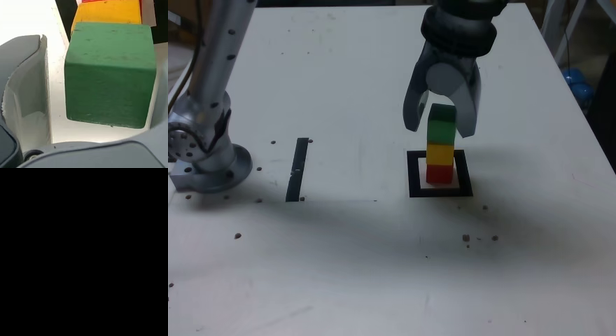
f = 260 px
<question>what is distance of the yellow cube at pixel (110, 11) to the camera
Give it in m. A rough figure will do. Return JSON.</question>
<answer>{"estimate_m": 0.17}</answer>
<question>what is distance of the point at (104, 135) to the camera
Give it in m. A rough figure will do. Return JSON.</question>
<answer>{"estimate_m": 0.33}</answer>
<question>what is distance of the point at (48, 47) to the camera
Give it in m. A rough figure will do. Return JSON.</question>
<answer>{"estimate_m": 0.26}</answer>
<question>what is distance of the point at (156, 19) to the camera
Give it in m. A rough figure will do. Return JSON.</question>
<answer>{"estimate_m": 0.23}</answer>
<question>what is distance of the point at (60, 106) to the camera
Give it in m. A rough figure will do. Return JSON.</question>
<answer>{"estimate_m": 0.31}</answer>
<question>what is distance of the point at (61, 122) to the camera
Give it in m. A rough figure will do. Return JSON.</question>
<answer>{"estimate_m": 0.33}</answer>
<question>What depth would a depth sensor at the camera report for the point at (23, 5)? Give it in m. A rough figure will do. Return JSON.</question>
<answer>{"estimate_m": 0.23}</answer>
<question>Quick one: depth of the point at (40, 22)? Give it in m. A rough figure will do. Return JSON.</question>
<answer>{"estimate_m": 0.24}</answer>
